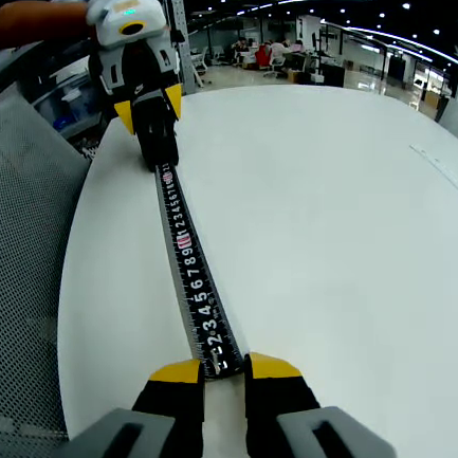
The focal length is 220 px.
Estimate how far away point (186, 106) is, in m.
0.430
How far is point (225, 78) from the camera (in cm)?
343.0
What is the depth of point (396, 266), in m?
0.151
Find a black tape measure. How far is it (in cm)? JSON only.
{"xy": [207, 328], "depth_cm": 12.7}
